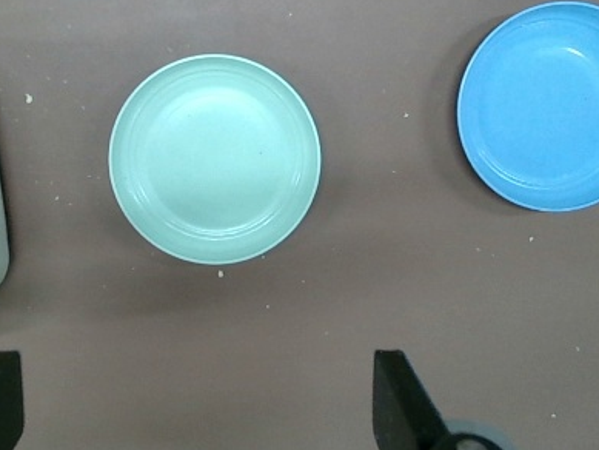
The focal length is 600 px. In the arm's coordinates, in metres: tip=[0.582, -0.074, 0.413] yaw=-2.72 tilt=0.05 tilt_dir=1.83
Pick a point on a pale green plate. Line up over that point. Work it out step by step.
Pale green plate: pixel (214, 159)
Going straight down, the gripper lands at: (230, 145)
Offset right in the picture ≈ -0.015 m
Offset up in the picture ≈ -0.013 m
Picture right, in the arm's axes = (cos(yaw), sin(yaw)) = (cos(-2.72), sin(-2.72)) = (-0.912, -0.409)
Picture up, in the arm's axes = (-sin(yaw), cos(yaw)) = (0.409, -0.912)
Move = offset right * picture right + offset up * picture up = -0.015 * (-0.912, -0.409) + (-0.013) * (0.409, -0.912) = (0.008, 0.018) m
Target = tip + move = (0.582, -0.074) + (0.008, 0.018) = (0.590, -0.056) m
Length of the move = sqrt(0.008^2 + 0.018^2) = 0.01970 m
Lined up before the move (within 0.02 m)? 0.01970 < 0.02, so yes
